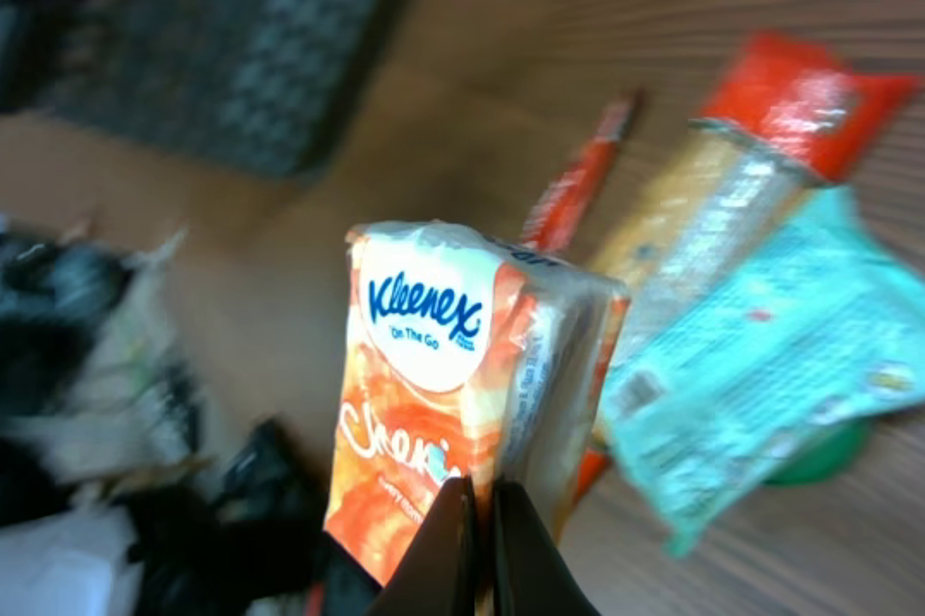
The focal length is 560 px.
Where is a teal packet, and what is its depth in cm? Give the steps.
Location: (826, 341)
Endpoints: (613, 448), (924, 279)
Apparent span = sqrt((924 - 613)^2 + (448 - 279)^2) = 354 px
Real span: about 12.4 cm
Depth = focal length * real span / apparent span = 560 * 12.4 / 354 = 19.6 cm
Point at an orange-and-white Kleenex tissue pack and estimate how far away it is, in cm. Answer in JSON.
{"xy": [485, 324], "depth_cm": 8.7}
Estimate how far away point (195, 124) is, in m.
0.482
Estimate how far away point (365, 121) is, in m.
0.572
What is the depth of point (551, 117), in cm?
41.9
